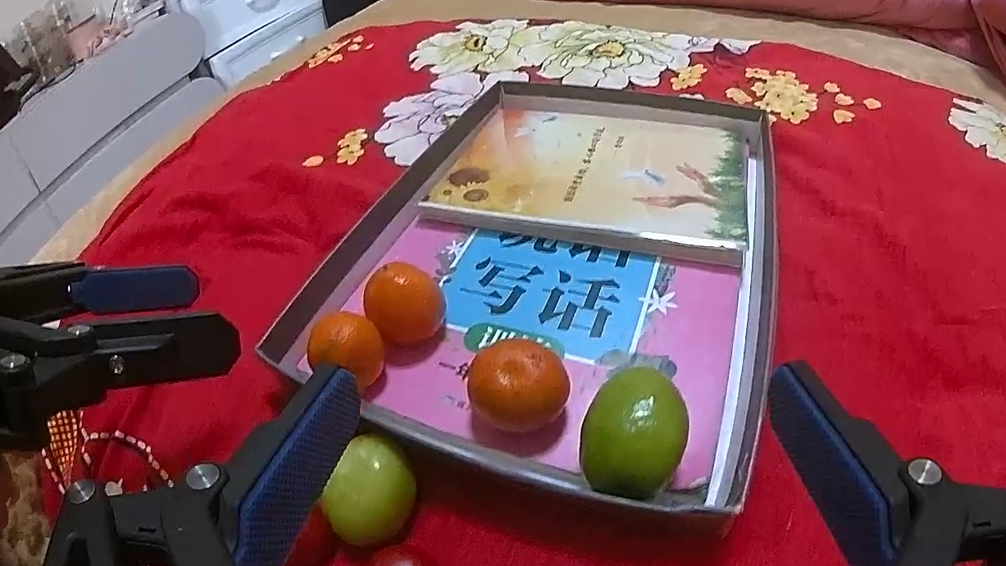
Relative to the camera, the orange at pixel [520, 385] sits at a depth of 19 cm.
The orange at pixel [520, 385] has a width of 4 cm.
Between the grey shallow box and the green fruit at pixel [638, 426], the one closer to the camera is the green fruit.
The 3D distance between the green fruit at pixel [638, 426] and the orange at pixel [520, 385] comes to 5 cm.
